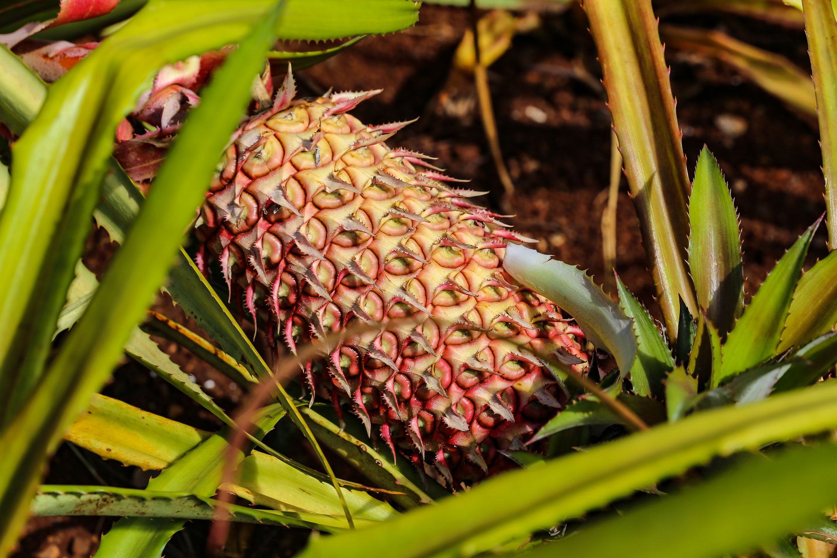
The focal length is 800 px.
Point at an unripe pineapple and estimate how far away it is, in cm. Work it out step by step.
Pixel: (392, 271)
Edges: (242, 127), (530, 435)
Span in the image = sqrt((530 - 242)^2 + (435 - 127)^2) = 422 px
Physical span: about 17.7 cm
Distance = focal length * physical span / span in the image = 800 * 17.7 / 422 = 33.6 cm
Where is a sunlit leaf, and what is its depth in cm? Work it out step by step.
Pixel: (161, 507)
Edges: (36, 497), (337, 522)
Span in the image = sqrt((337 - 36)^2 + (522 - 497)^2) = 302 px
Physical span: about 10.9 cm
Distance = focal length * physical span / span in the image = 800 * 10.9 / 302 = 28.9 cm
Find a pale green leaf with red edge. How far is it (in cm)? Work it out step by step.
Pixel: (716, 245)
Edges: (704, 146), (724, 335)
Span in the image = sqrt((724 - 704)^2 + (335 - 146)^2) = 190 px
Physical span: about 7.4 cm
Distance = focal length * physical span / span in the image = 800 * 7.4 / 190 = 31.2 cm
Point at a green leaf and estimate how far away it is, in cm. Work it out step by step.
Pixel: (178, 440)
Edges: (77, 420), (391, 515)
Span in the image = sqrt((391 - 77)^2 + (515 - 420)^2) = 328 px
Physical span: about 14.4 cm
Distance = focal length * physical span / span in the image = 800 * 14.4 / 328 = 35.1 cm
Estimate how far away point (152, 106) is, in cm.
35.3
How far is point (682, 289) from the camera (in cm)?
34.2
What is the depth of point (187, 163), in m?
0.212
